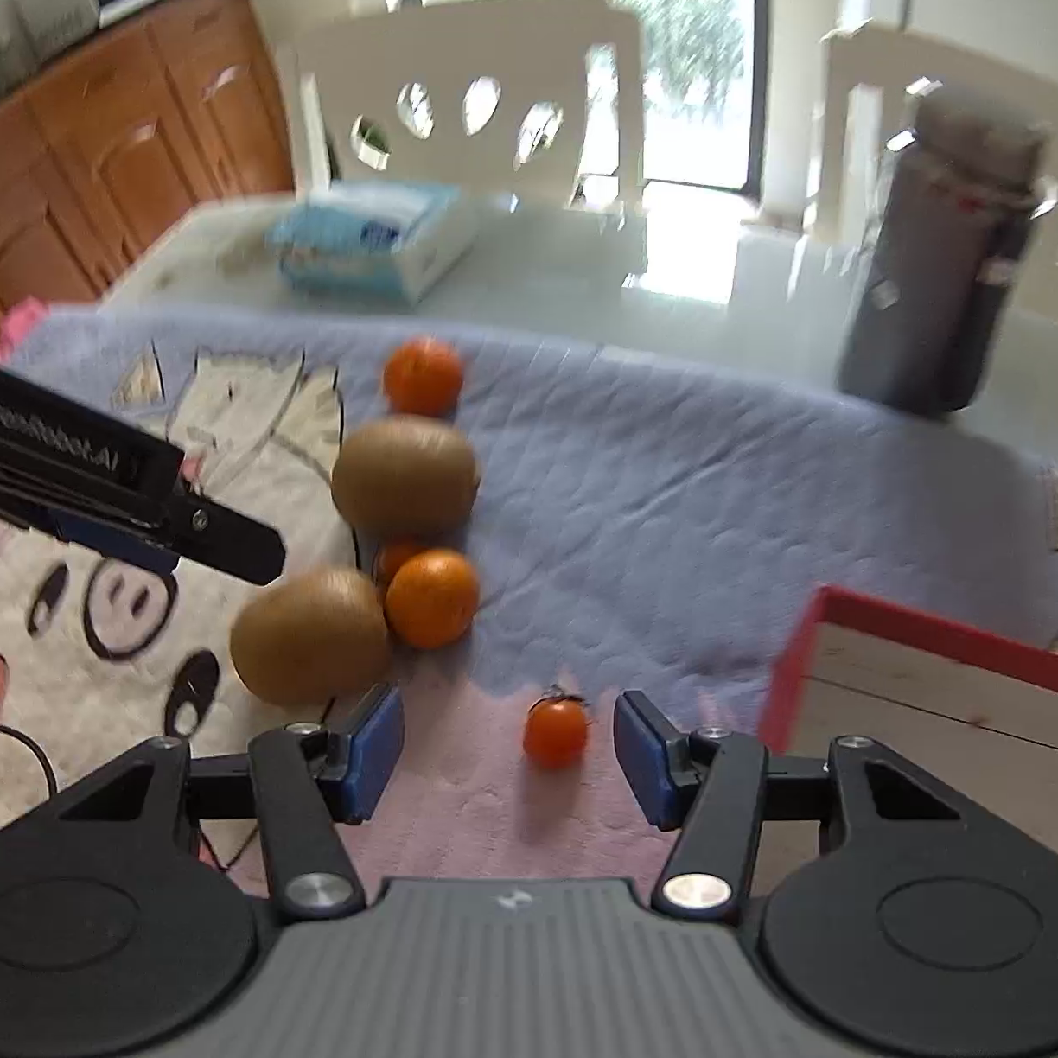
### The small tomato seen at x=556, y=733 and the red box seen at x=984, y=712: distance, in inches?
7 in.

### How wide should I open the fingers to get around the small tomato, in inches?
1 in.

### Of the red box and the brown wooden cupboards, which lies nearer to the camera?
The red box.

### Estimate the distance between the camera and the small tomato. Use inches.
9 in.

